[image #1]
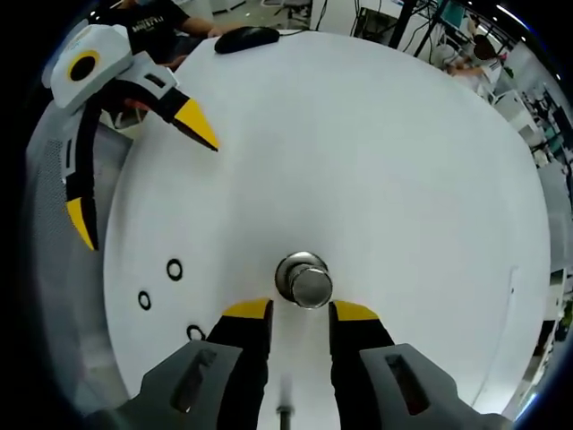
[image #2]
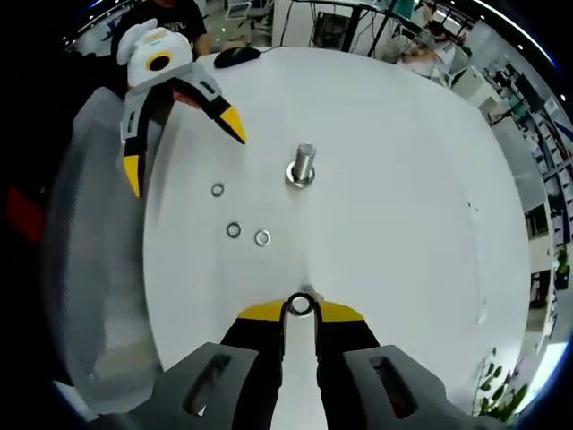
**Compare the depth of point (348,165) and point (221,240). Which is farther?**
Farther: point (348,165)

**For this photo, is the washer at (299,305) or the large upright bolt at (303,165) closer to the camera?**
That would be the washer.

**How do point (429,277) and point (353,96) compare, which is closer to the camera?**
Point (429,277).

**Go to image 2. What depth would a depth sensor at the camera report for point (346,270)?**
It's about 22.2 cm away.

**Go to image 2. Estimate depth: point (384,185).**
Around 26.0 cm.

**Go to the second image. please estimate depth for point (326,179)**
About 25.3 cm.

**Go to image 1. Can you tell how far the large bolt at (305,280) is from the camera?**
The depth is 7.6 cm.

